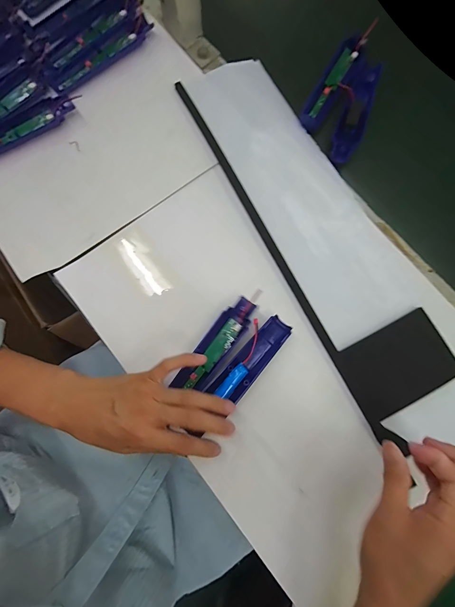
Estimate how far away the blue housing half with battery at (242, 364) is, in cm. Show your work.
Opposite edges: (284, 323), (220, 397)
Actual size ≈ 11.5 cm
Apparent size = √((284 - 220)² + (397 - 323)²) = 98 px
Focal length ≈ 300 px
Distance = focal length × actual size / apparent size = 300 × 11.5 / 98 = 35.2 cm
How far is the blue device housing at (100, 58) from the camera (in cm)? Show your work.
Opposite edges: (51, 87), (147, 22)
Actual size ≈ 16.5 cm
Apparent size = √((147 - 51)² + (87 - 22)²) = 116 px
Distance = focal length × actual size / apparent size = 300 × 16.5 / 116 = 42.7 cm
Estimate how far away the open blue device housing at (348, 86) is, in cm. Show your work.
Opposite edges: (377, 17), (337, 167)
Actual size ≈ 22.5 cm
Apparent size = √((377 - 337)² + (167 - 17)²) = 155 px
Distance = focal length × actual size / apparent size = 300 × 22.5 / 155 = 43.5 cm
